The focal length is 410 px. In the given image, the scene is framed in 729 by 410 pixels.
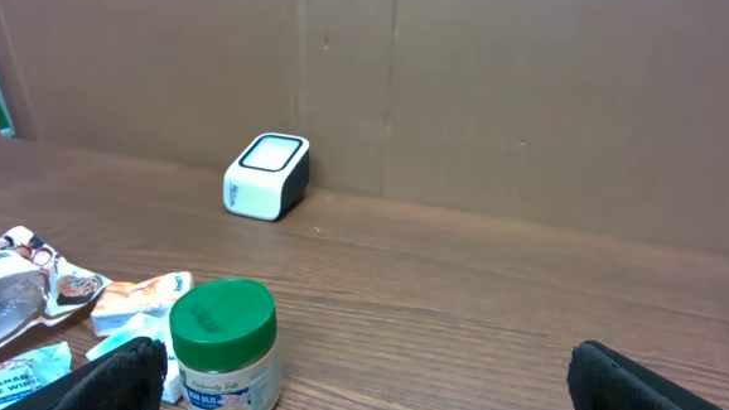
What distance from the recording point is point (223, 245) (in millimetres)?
497

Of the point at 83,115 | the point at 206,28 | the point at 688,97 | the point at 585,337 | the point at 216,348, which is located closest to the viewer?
the point at 216,348

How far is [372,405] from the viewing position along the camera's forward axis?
0.977 ft

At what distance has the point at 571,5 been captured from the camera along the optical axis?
0.482m

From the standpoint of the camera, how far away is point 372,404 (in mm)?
299

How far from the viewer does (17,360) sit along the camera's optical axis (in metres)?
0.283

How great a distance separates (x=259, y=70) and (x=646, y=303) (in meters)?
0.603

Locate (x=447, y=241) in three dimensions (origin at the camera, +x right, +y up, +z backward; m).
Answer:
(0.108, -0.048, -0.530)

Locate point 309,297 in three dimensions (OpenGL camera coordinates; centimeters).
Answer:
(-5.5, -9.3, -41.3)

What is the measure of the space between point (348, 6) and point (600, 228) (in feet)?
1.538

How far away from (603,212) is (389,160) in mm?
313

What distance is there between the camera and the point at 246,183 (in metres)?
0.550

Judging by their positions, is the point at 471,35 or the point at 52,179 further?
the point at 52,179

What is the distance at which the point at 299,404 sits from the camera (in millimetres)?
297

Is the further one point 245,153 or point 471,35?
point 245,153

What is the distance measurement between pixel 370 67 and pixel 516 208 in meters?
0.295

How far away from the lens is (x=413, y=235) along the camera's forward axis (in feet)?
1.774

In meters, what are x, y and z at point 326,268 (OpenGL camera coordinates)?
(-0.043, -0.071, -0.462)

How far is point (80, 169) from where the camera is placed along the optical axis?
707 mm

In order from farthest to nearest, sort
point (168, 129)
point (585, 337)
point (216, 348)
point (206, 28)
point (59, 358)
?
point (168, 129), point (206, 28), point (585, 337), point (59, 358), point (216, 348)

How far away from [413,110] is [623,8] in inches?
10.95

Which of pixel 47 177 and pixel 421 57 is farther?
pixel 47 177

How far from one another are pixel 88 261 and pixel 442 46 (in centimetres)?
49.9
